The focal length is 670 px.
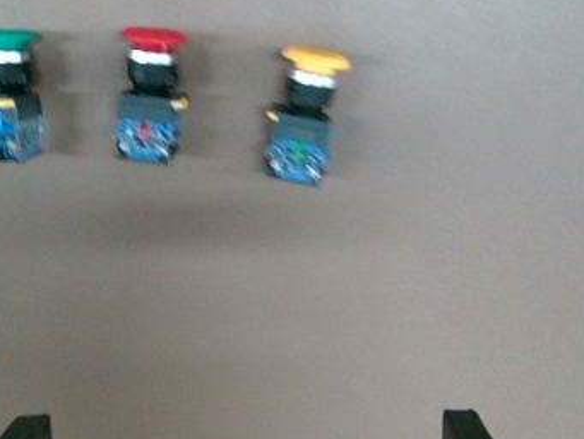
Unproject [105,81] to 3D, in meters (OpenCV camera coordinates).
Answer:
(-0.117, -0.087, 0.411)

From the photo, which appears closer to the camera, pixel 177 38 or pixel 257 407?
pixel 177 38

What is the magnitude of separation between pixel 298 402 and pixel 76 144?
0.758 ft

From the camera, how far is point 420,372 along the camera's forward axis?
460 millimetres

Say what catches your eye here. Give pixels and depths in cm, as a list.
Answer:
- green-capped button [2,91]: 38.8 cm

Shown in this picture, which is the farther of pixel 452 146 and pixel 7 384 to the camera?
pixel 7 384

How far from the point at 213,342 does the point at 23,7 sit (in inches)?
9.78

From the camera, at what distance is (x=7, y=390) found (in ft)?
1.563

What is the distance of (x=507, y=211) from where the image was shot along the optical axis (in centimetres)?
42.5

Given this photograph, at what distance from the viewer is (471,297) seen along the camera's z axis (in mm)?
442

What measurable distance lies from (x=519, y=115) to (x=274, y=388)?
9.64 inches

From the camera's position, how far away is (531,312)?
44.4 centimetres

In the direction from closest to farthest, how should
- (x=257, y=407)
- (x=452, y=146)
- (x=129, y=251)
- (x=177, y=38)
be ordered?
(x=177, y=38)
(x=452, y=146)
(x=129, y=251)
(x=257, y=407)

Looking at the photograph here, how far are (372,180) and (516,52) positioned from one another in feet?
0.384

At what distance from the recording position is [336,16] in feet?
1.292

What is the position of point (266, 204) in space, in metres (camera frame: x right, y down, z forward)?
(-0.017, -0.010, 0.430)

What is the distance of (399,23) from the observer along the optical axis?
1.291 ft

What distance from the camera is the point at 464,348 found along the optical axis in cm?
45.3
